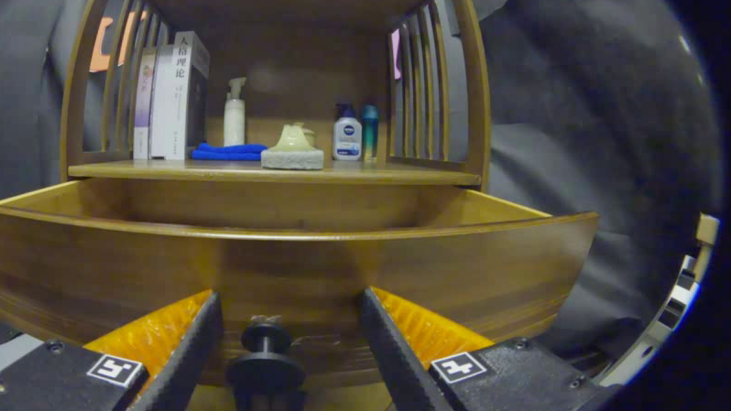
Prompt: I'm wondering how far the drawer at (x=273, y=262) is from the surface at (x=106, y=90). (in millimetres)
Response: 416 millimetres

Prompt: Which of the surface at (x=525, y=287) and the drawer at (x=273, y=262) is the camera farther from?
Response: the surface at (x=525, y=287)

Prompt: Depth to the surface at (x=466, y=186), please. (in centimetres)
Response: 37.7 centimetres

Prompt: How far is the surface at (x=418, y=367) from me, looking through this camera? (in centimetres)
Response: 8.2 centimetres

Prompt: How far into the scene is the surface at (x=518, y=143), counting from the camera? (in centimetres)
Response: 81.5 centimetres

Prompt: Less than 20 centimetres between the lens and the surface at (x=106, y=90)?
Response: no

